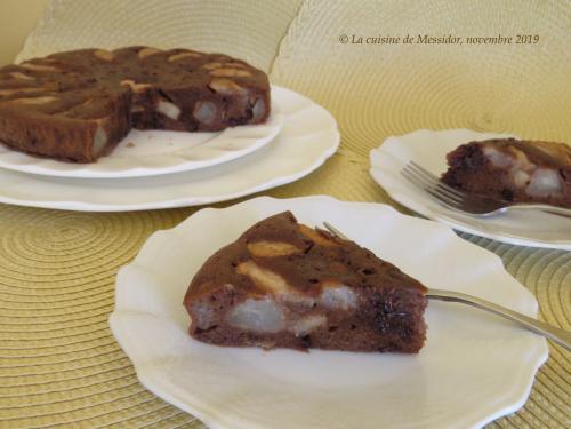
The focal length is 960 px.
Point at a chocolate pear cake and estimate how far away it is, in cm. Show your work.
Position in the image: (305, 294)
Endpoints: (191, 283), (424, 306)
Size in pixels = √((424 - 191)² + (306 - 283)²) = 234 px
True size ≈ 10.0 cm
Depth = focal length · true size / size in pixels = 960 · 10.0 / 234 = 41.0 cm
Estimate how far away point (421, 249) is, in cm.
46.0
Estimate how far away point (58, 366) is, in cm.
40.1
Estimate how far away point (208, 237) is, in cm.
45.8
